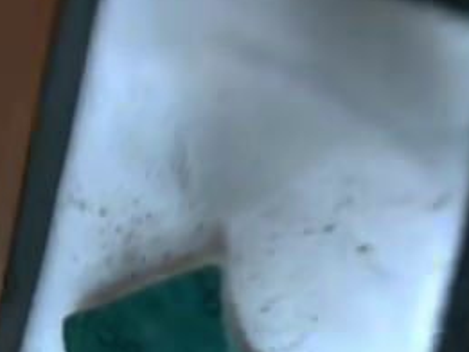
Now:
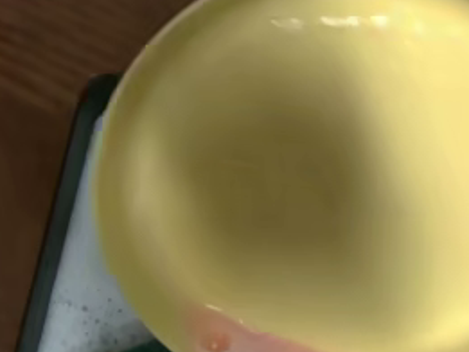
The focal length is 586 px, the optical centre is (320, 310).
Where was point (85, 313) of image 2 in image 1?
[102, 218]
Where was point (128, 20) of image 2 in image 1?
out of view
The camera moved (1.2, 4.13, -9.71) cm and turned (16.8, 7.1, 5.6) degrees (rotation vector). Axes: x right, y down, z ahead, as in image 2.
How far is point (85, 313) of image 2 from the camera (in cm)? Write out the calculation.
Same point in image 1: (102, 218)
Lens distortion: small
Without the rotation = (102, 218) rotated by (-16.8, -7.1, -5.6) degrees = (14, 418)
Parallax in y = 418 - 313 = 105 px
Pixels from centre = 418 - 310 = 108 px
Depth = (focal length · move down - pixels from centre · move ahead) / parallax = (586 · 4.13 - 108 · (-9.71)) / 105 = (2420.18 - (-1048.68)) / 105 = 3468.86 / 105 = 33.0 cm
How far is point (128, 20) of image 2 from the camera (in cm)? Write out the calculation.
Same point in image 1: out of view, so can't triangulate
Depth ≈ 37.8 cm
